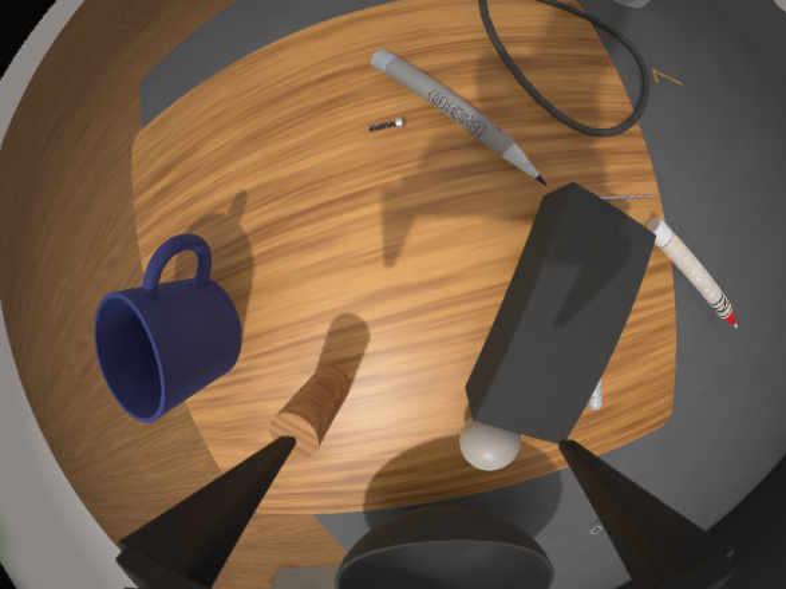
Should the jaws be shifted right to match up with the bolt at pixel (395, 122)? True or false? False.
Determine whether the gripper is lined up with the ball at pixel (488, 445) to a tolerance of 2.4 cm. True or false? False.
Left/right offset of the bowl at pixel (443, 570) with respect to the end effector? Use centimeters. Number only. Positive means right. +1.5
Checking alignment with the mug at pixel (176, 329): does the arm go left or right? left
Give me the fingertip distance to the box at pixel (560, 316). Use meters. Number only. 0.092
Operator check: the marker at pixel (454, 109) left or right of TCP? right
